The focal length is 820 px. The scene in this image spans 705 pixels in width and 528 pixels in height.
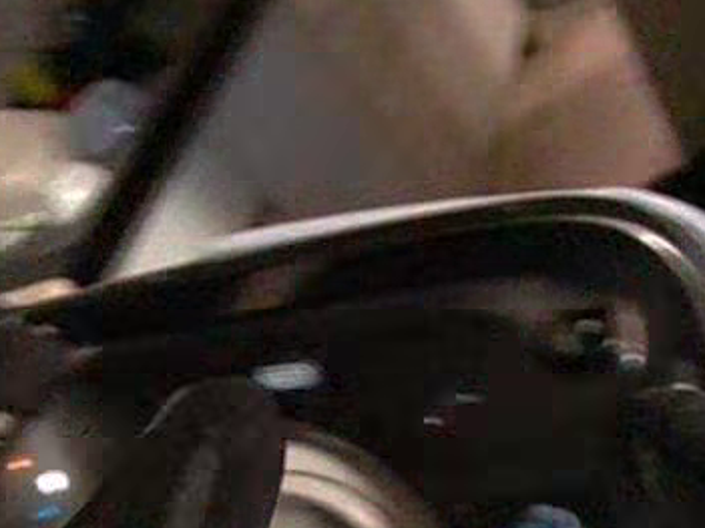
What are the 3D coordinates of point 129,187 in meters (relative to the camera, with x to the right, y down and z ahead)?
(-0.227, -0.076, 0.845)

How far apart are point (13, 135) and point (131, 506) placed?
3.121 feet

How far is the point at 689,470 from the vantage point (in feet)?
0.253

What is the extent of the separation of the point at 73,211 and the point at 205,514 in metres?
0.863

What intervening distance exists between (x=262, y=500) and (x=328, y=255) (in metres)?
0.339

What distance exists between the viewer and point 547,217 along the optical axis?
13.99 inches

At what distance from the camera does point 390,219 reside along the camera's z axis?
0.396 metres

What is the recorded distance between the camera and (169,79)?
3.001ft

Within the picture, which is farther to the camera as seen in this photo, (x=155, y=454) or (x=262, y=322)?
(x=262, y=322)

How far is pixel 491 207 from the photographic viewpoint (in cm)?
36.8

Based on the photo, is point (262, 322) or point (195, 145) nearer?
point (262, 322)

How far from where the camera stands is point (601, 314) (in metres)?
0.351

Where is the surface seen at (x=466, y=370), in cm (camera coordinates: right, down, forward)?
(5.5, 5.2, 39.2)

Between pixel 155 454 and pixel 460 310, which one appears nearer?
pixel 155 454

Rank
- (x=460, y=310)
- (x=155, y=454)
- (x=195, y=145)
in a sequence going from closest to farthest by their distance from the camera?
(x=155, y=454) → (x=460, y=310) → (x=195, y=145)

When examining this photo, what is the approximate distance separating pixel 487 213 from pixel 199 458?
1.000 feet

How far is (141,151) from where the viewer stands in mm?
861

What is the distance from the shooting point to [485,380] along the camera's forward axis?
38.5cm

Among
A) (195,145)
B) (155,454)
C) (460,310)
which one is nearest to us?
(155,454)

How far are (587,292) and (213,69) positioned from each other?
62.7 cm

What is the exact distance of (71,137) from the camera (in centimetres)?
90.7

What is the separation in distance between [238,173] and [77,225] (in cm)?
17.6

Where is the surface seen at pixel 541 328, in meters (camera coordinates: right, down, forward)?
(0.085, 0.030, 0.367)
